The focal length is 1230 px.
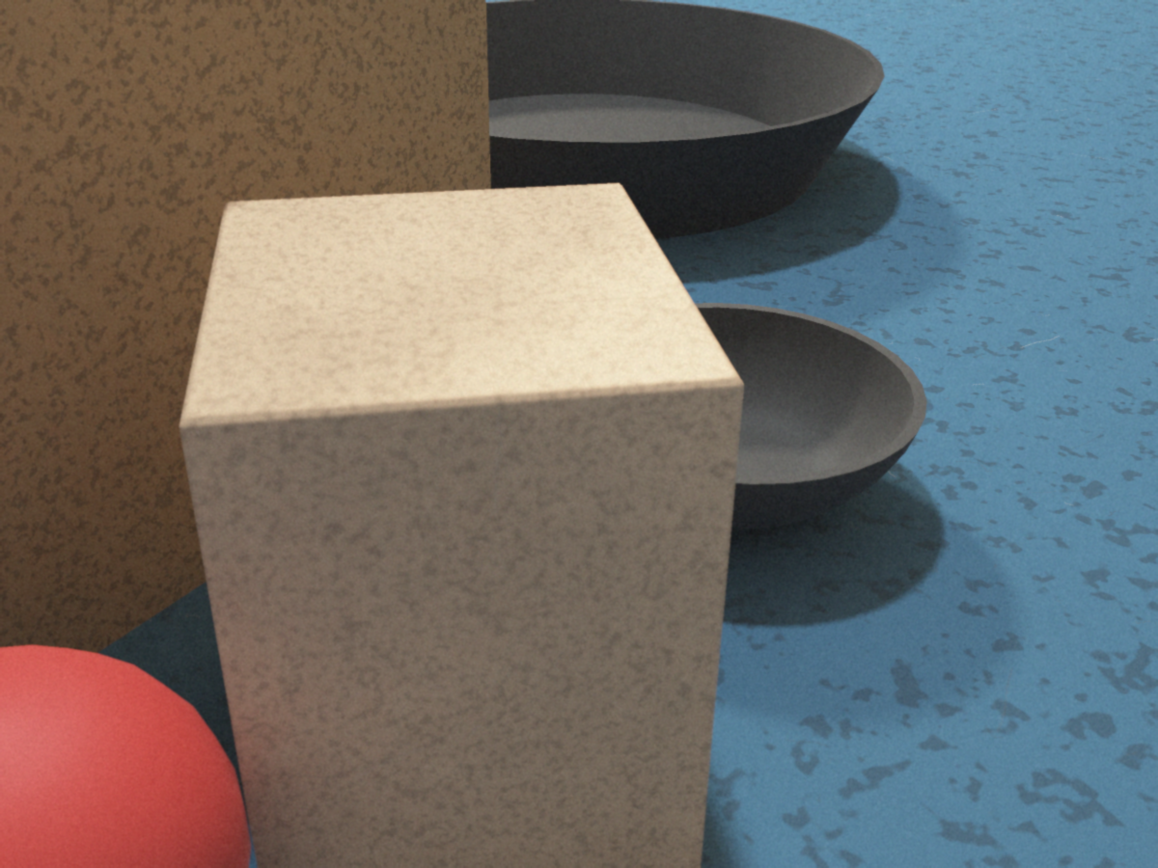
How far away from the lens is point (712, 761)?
0.232m

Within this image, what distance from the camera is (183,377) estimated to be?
255 mm

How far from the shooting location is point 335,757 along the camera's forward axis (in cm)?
18.2

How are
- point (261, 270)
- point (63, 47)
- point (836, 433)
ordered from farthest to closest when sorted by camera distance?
point (836, 433), point (63, 47), point (261, 270)

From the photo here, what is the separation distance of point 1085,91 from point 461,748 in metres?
0.591

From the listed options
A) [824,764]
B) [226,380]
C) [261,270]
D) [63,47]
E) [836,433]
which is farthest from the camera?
[836,433]

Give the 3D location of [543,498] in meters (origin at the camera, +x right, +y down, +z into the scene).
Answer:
(-0.005, 0.009, 0.165)

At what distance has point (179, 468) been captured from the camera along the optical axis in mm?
261

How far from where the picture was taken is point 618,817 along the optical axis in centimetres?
19.9

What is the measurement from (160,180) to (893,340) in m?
0.237

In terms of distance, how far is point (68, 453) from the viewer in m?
0.236

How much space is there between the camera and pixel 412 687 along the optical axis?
178mm

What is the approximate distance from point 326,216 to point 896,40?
62.0cm

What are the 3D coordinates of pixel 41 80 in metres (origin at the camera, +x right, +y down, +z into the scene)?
(-0.091, -0.060, 0.209)

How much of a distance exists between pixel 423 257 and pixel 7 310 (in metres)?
0.078

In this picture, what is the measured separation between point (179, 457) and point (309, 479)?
114 millimetres

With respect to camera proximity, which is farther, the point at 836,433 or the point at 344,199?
the point at 836,433

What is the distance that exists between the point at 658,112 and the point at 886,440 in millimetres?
331

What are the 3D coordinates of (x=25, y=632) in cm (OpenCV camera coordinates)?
(-10.8, 3.9, 23.9)

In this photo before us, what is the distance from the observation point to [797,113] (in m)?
0.560

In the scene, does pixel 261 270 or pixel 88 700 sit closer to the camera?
pixel 88 700

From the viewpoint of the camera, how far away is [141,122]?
0.748ft
